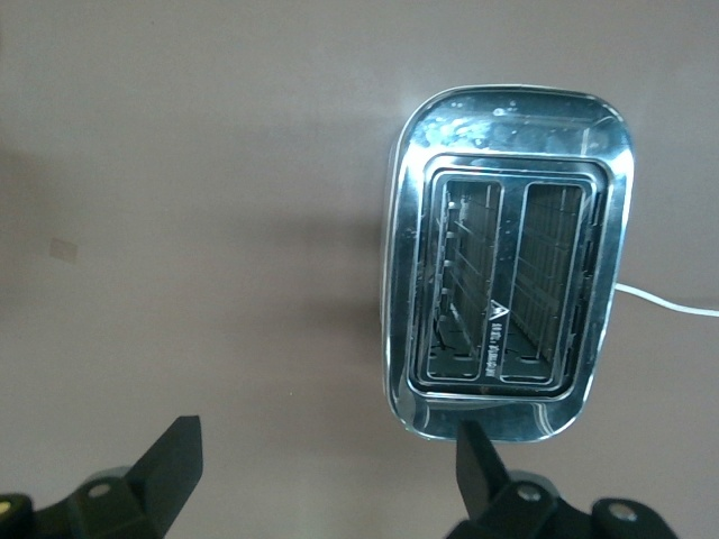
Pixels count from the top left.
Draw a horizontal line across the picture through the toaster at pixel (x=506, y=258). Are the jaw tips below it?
yes
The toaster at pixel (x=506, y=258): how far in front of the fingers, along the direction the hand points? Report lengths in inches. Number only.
5.1
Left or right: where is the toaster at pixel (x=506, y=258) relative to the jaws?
right
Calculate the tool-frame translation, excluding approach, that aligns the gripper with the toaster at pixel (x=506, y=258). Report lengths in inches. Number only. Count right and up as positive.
[4.2, 2.1]
